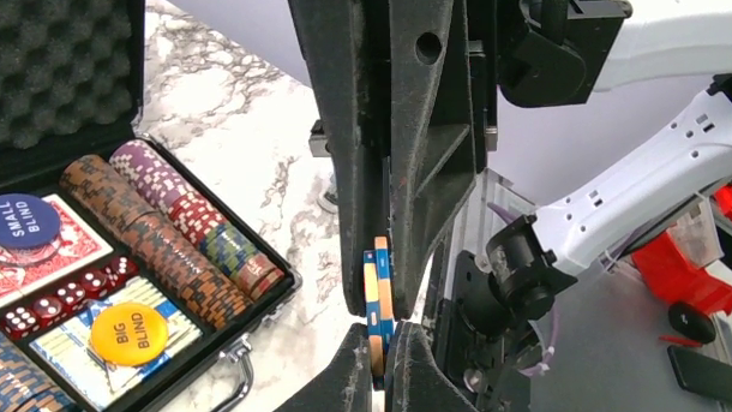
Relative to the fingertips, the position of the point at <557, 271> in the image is higher.
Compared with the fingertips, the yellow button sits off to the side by 190 mm to the left.
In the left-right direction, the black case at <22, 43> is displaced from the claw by 260 mm to the left.
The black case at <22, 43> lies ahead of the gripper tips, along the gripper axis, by 267 mm.
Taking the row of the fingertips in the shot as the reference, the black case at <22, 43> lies above it.
